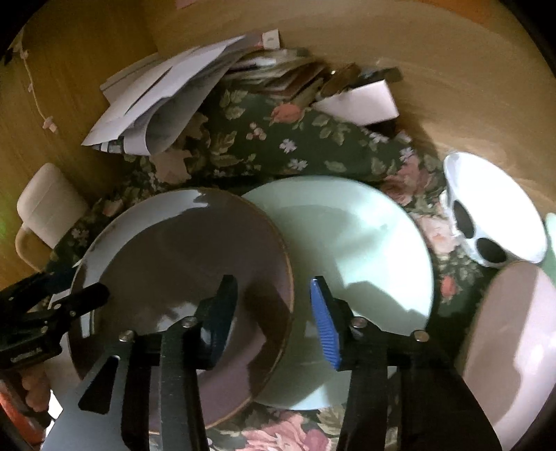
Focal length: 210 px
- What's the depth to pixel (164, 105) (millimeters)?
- roughly 110 millimeters
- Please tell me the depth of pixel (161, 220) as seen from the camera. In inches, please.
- roughly 7.2 inches
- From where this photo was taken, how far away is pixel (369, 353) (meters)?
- roughly 0.059 meters
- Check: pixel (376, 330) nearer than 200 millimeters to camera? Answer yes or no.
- yes
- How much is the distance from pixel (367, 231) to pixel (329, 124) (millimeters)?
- roughly 90 millimeters
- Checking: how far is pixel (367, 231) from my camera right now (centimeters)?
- roughly 16.3 centimeters
